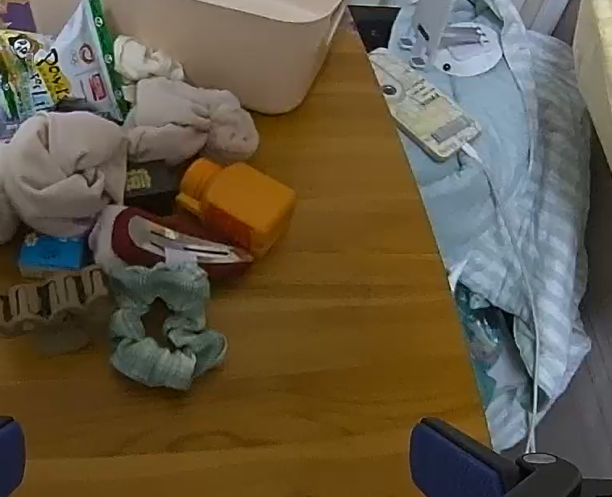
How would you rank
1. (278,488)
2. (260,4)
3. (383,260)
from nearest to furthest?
1. (278,488)
2. (383,260)
3. (260,4)

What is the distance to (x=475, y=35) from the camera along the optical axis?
66.3 centimetres

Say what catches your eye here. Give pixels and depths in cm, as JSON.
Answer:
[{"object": "phone", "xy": [423, 109], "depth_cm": 62.9}, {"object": "wooden table", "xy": [295, 362], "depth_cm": 40.8}]

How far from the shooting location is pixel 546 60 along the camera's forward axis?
27.32 inches

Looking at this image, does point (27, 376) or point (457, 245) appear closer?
point (27, 376)

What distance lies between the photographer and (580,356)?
0.751m

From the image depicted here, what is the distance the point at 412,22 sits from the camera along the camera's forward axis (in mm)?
685

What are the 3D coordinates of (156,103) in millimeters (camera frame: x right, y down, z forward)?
(-110, -110, 430)

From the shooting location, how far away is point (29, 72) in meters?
0.417

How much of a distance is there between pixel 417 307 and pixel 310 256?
9.1 centimetres

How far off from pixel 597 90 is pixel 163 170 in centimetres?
36.0

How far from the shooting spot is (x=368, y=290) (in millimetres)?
448

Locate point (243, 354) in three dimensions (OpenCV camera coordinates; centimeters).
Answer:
(-4.2, 7.2, 40.3)

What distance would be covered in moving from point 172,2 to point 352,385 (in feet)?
1.040

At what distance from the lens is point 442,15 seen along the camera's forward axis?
2.008 ft

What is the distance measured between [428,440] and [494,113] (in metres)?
0.585

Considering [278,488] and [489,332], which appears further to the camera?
[489,332]

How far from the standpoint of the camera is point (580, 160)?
64.8 cm
